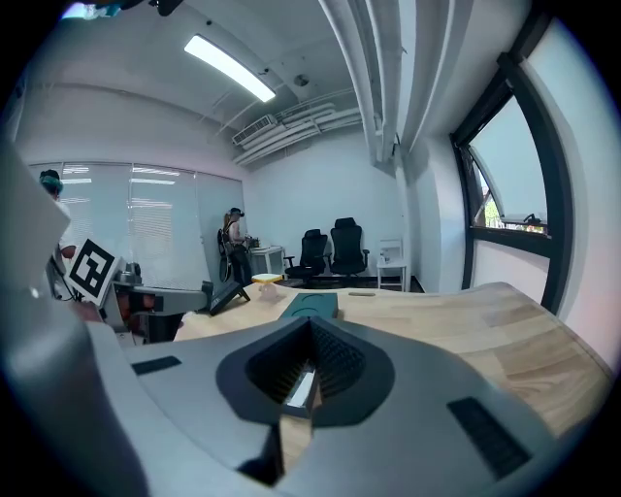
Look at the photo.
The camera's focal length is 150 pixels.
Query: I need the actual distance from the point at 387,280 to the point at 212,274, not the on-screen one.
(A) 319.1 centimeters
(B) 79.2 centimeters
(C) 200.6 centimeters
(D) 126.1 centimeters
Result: (A) 319.1 centimeters
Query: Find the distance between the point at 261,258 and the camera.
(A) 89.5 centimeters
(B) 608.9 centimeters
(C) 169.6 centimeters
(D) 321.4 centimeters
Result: (D) 321.4 centimeters
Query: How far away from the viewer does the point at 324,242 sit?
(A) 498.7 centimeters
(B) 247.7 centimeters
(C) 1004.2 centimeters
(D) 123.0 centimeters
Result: (B) 247.7 centimeters
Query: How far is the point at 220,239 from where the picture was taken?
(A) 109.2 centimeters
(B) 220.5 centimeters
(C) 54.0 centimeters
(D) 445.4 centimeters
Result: (B) 220.5 centimeters
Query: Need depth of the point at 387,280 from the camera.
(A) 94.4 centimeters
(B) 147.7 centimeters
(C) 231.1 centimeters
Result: (C) 231.1 centimeters
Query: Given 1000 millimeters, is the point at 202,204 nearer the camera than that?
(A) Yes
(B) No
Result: (B) No
